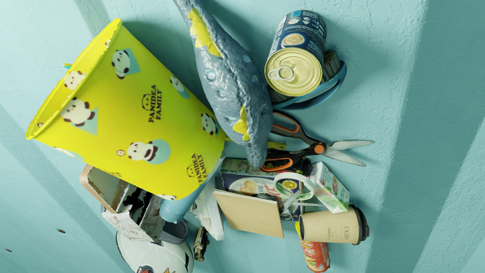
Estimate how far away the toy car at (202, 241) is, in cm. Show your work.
Edge pixels: (205, 229), (195, 260)
Physical size parallel to the image plane: about 10.2 cm
Apparent size = sqrt((205 - 195)^2 + (260 - 229)^2) = 33 px
Focal length: about 350 px
Depth = focal length * physical size / apparent size = 350 * 10.2 / 33 = 108.2 cm
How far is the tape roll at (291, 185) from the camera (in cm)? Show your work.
Edge pixels: (273, 180), (314, 190)
Physical size parallel to the image plane: about 8.7 cm
Apparent size = sqrt((314 - 273)^2 + (190 - 180)^2) = 42 px
Depth = focal length * physical size / apparent size = 350 * 8.7 / 42 = 72.5 cm
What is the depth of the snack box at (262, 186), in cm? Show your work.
Edge pixels: (221, 167), (304, 207)
Physical size parallel to the image plane: about 21.8 cm
Apparent size = sqrt((304 - 221)^2 + (207 - 167)^2) = 92 px
Depth = focal length * physical size / apparent size = 350 * 21.8 / 92 = 82.9 cm
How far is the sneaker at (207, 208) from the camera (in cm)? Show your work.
Edge pixels: (211, 178), (223, 239)
Physical size parallel to the image plane: about 16.1 cm
Apparent size = sqrt((223 - 211)^2 + (239 - 178)^2) = 62 px
Depth = focal length * physical size / apparent size = 350 * 16.1 / 62 = 90.9 cm
